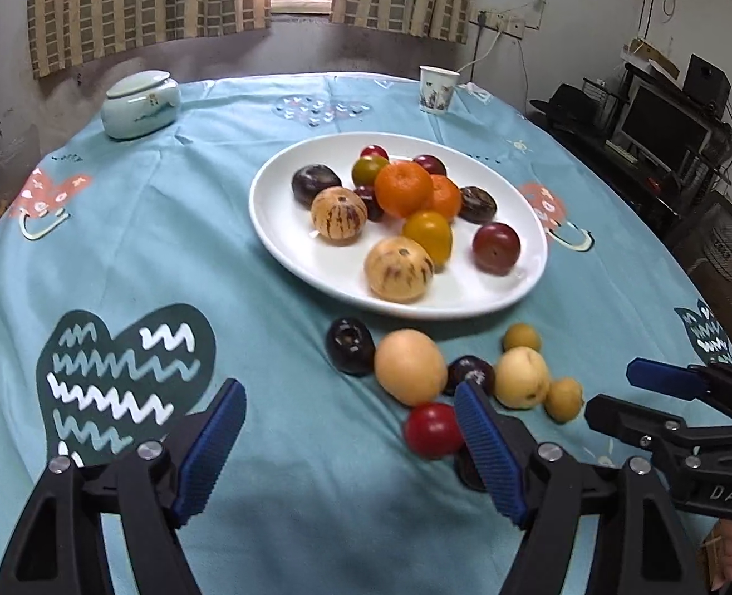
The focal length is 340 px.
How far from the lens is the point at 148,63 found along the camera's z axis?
78.3cm

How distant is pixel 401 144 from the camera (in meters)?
0.36

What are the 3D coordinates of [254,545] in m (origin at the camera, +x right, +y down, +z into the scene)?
(-0.052, 0.120, 0.127)

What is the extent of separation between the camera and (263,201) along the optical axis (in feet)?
0.86

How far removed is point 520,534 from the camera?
0.458ft

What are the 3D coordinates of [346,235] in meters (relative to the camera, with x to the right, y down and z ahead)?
(-0.015, -0.047, 0.255)

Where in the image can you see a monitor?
[665, 123]

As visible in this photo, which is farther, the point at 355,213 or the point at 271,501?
the point at 355,213

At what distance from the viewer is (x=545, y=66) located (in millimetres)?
1062

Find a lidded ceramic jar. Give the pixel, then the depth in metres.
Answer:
(141, 103), 0.352 metres

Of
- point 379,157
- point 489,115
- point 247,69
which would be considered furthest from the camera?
point 247,69

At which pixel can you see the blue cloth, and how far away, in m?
(127,250), 0.238 m

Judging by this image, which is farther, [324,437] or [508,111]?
[508,111]

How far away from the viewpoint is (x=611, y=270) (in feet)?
1.01

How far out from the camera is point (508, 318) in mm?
247

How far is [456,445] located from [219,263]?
0.20m

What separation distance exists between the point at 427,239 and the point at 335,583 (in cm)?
22.1

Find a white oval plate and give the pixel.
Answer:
[288,250]

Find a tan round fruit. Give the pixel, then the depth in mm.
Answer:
[409,367], 172 mm

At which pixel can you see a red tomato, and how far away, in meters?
(432, 431), 0.157 meters

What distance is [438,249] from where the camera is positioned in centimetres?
24.2

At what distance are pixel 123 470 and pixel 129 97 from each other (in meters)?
0.52

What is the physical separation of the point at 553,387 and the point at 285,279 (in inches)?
7.71
